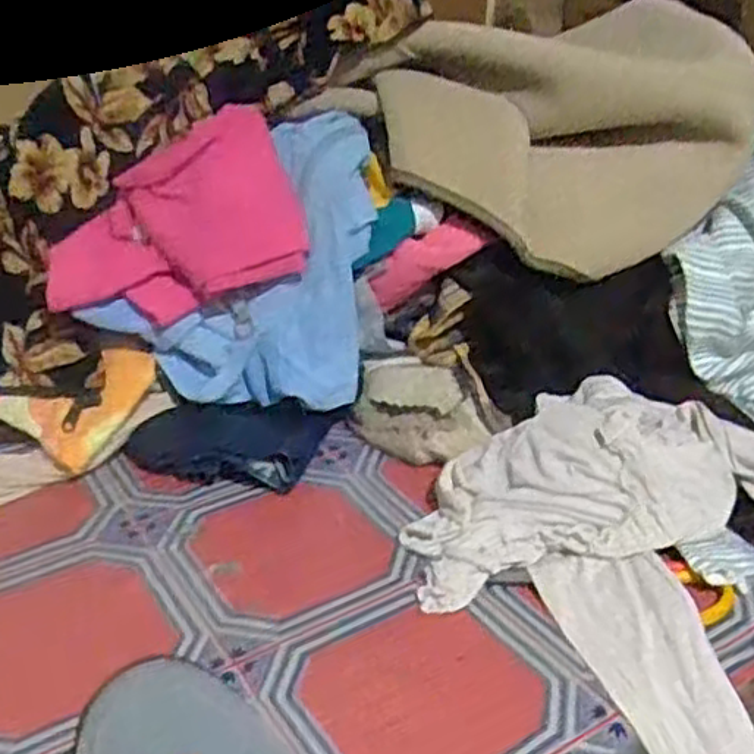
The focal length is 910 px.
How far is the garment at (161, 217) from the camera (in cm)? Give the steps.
Edges: (45, 289), (295, 189)
Real size ~ 21.3 cm
Apparent size = sqrt((295 - 45)**2 + (289 - 189)**2) = 269 px
Distance from the camera = focal length * real size / apparent size = 910 * 21.3 / 269 = 72.1 cm
